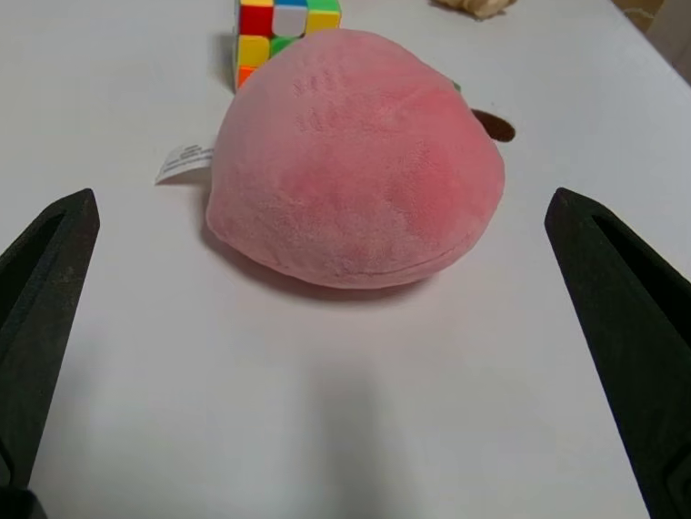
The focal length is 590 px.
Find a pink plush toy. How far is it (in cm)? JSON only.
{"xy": [359, 162], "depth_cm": 20.8}
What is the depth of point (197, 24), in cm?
42.0
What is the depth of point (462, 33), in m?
0.439
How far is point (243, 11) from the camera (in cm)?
31.9
